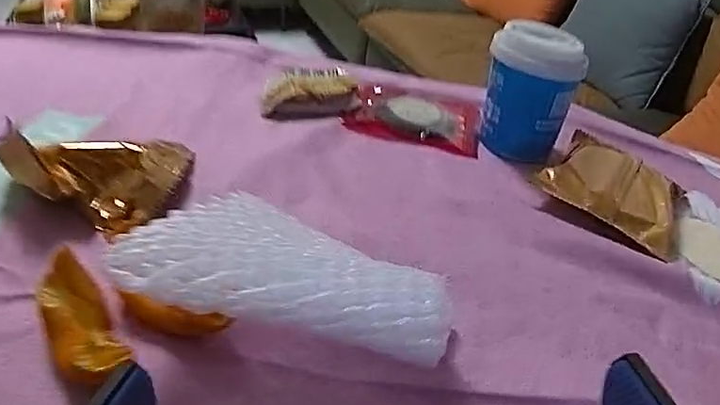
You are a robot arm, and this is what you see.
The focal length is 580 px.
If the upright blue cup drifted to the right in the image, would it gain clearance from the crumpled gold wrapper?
yes

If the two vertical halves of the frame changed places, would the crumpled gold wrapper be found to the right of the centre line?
yes

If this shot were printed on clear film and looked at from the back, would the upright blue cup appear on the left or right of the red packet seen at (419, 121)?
left

